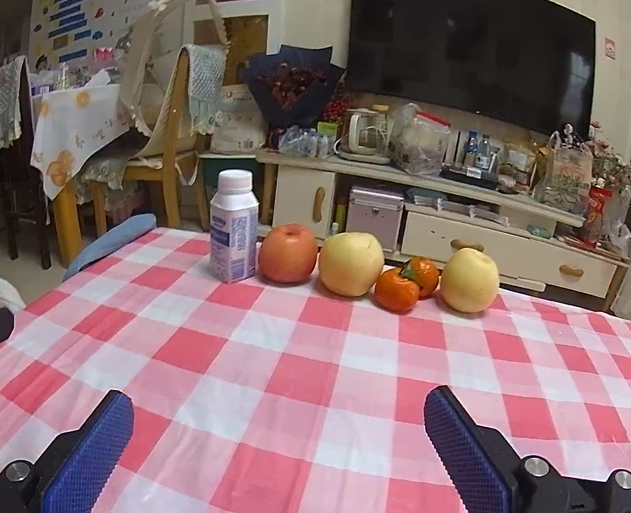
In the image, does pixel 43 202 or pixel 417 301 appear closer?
pixel 417 301

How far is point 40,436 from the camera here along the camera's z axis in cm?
18.9

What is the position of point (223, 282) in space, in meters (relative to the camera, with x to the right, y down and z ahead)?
(-0.115, 0.032, 0.443)

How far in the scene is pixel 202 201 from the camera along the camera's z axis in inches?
68.18

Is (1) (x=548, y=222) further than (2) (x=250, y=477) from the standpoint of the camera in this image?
Yes

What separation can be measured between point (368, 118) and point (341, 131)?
18.3cm

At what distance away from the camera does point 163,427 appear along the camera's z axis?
23.0cm

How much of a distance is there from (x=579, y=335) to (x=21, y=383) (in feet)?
2.205

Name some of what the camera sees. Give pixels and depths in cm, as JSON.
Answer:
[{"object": "milk bottle", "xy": [234, 234], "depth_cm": 41.9}]

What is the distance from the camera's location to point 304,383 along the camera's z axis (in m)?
0.296

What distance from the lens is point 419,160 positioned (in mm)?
1344

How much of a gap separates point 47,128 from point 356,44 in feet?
4.408

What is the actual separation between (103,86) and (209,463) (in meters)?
1.487

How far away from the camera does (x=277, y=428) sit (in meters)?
0.247

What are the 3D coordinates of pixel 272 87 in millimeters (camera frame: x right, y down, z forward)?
(-166, -720, 1411)

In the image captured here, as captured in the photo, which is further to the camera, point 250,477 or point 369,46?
point 369,46

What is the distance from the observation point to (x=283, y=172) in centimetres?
147.8

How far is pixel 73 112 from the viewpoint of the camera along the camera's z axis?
1.093 m
